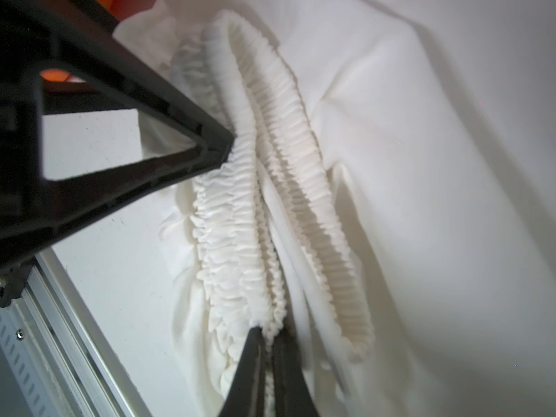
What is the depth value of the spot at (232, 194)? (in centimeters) 9.9
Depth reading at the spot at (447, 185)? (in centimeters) 8.7
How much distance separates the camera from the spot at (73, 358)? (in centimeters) 18.5
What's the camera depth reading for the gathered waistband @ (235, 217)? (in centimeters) 9.9
